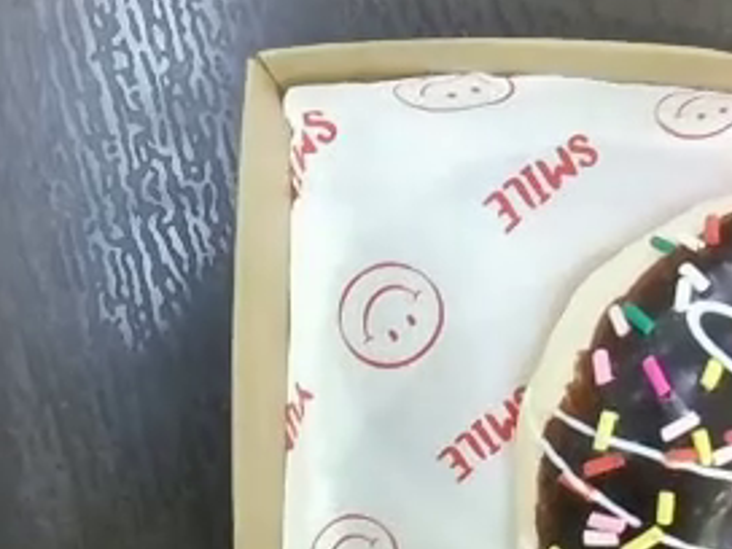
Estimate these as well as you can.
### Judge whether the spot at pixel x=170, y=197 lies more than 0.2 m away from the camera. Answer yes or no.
yes

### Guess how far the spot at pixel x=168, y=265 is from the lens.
37.7 cm

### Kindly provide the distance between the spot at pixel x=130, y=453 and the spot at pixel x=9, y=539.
6.8 cm

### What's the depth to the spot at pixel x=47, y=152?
36.5 cm

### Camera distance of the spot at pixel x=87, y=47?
36.0 cm

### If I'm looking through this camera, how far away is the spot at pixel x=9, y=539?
38.7 cm

